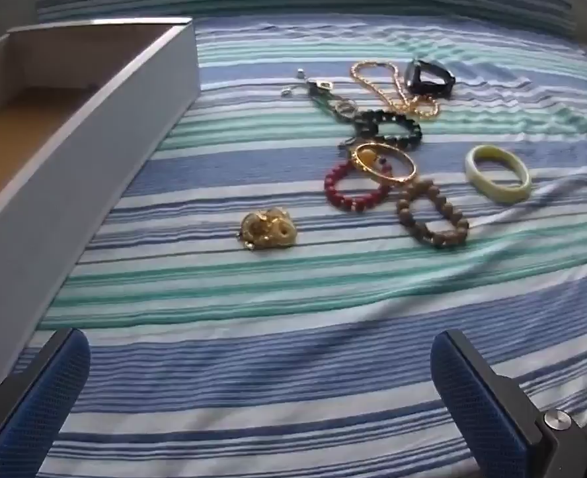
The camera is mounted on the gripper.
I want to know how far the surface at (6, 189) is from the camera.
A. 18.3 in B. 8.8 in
B
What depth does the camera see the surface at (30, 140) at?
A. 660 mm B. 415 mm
B
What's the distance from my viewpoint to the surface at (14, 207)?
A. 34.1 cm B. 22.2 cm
B
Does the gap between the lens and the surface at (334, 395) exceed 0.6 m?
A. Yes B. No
B
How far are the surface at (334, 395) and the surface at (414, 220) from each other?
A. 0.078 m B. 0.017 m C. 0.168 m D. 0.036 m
C
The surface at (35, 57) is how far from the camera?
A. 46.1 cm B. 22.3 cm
A
